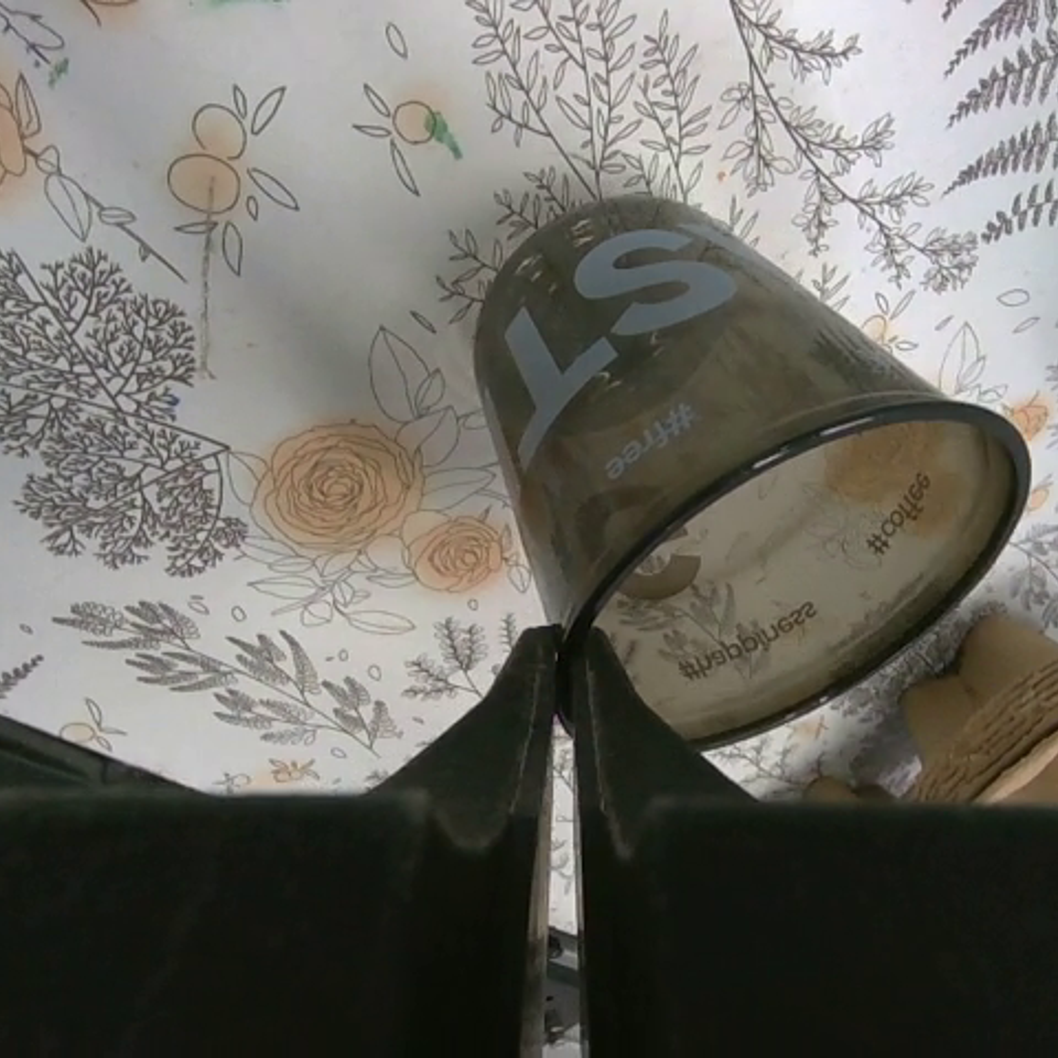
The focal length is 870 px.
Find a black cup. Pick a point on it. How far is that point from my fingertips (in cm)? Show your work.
Where the fingertips would meet: at (565, 650), depth ≈ 14.9 cm
Black cup: at (772, 567), depth ≈ 17.9 cm
Forward = object depth − fingertip depth = 17.9 − 14.9 = 3.0 cm
Right of the fingertips ≈ 4.2 cm
Down from the fingertips ≈ -1.3 cm
Straight-line distance = √(forward² + right² + down²) = √(3.0² + 4.2² + (-1.3)²) = 5.3 cm
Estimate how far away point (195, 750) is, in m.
0.26
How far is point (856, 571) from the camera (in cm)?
17.4
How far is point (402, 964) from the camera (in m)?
0.03
